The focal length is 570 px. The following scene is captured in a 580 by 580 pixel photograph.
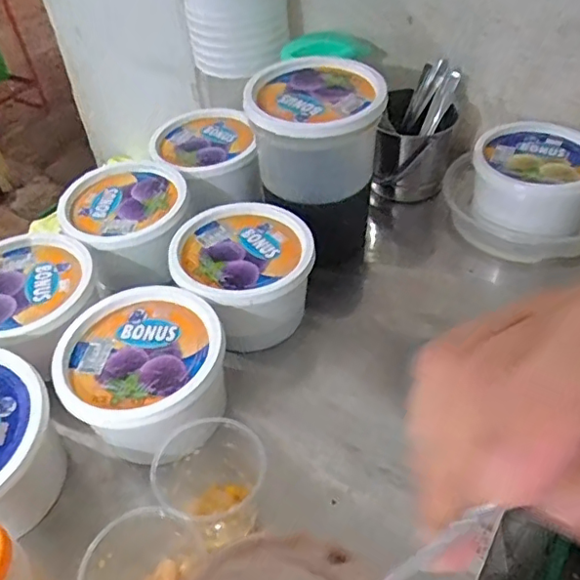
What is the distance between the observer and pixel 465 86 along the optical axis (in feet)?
3.197

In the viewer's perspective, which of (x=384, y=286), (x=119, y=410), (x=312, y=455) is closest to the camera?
(x=119, y=410)

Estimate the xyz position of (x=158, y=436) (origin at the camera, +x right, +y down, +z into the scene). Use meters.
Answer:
(-0.133, 0.149, 0.578)

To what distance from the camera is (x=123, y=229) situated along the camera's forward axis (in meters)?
0.753

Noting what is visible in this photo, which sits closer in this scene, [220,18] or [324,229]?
[324,229]

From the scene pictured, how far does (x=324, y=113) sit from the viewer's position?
68.7 centimetres

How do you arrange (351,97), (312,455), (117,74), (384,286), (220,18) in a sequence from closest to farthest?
(312,455) < (351,97) < (384,286) < (220,18) < (117,74)

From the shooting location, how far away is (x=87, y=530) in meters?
0.592

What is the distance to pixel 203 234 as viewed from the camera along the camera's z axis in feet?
2.376

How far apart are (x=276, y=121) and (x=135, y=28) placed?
858mm

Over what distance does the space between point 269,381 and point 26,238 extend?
36.7cm

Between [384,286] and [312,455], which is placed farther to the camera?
[384,286]

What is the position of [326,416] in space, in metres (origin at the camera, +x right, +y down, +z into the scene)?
(0.043, 0.150, 0.677)

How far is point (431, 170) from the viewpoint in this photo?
896 mm

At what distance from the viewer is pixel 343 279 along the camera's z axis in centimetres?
81.1

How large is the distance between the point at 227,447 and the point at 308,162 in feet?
1.153

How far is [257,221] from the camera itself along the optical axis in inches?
29.29

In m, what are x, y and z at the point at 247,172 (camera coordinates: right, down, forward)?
(-0.063, -0.175, 0.847)

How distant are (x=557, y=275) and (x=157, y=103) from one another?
1.087m

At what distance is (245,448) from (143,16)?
3.687 feet

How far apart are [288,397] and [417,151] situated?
1.432ft

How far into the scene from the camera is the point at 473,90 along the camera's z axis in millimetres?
977
